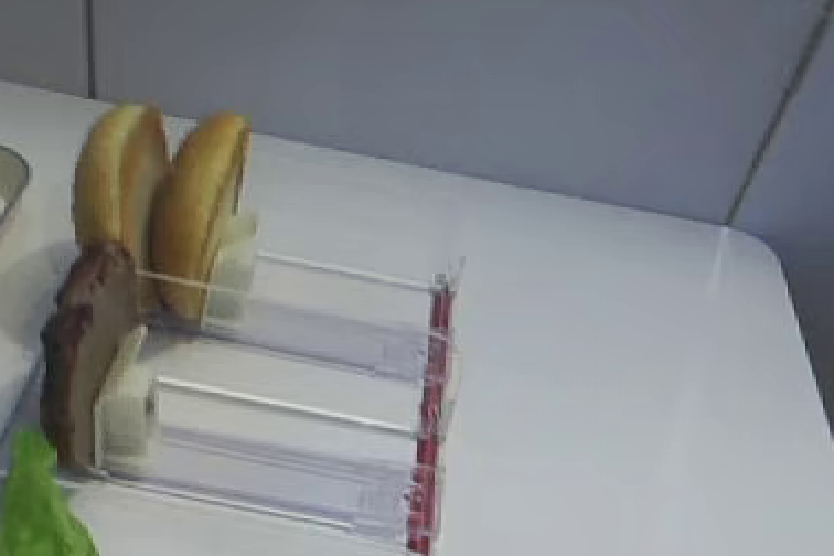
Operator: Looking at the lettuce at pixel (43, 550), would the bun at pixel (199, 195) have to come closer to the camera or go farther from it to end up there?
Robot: closer
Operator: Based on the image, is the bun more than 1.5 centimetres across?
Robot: yes
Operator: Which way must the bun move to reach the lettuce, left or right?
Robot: left
